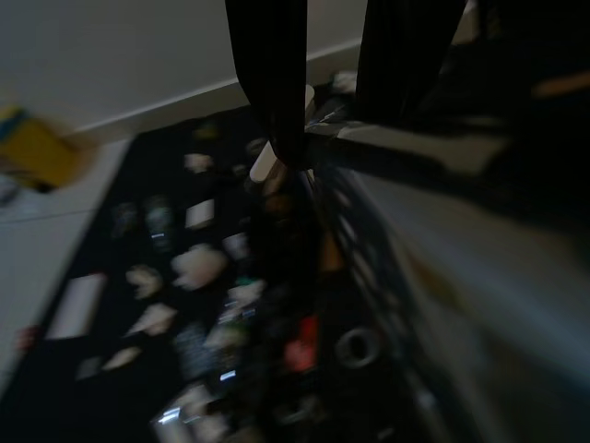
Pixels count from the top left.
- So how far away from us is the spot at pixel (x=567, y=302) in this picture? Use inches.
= 3.7
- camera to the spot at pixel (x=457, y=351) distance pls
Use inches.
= 5.6
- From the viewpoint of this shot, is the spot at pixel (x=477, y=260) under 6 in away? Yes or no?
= Yes
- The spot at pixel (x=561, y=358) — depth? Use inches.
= 4.0
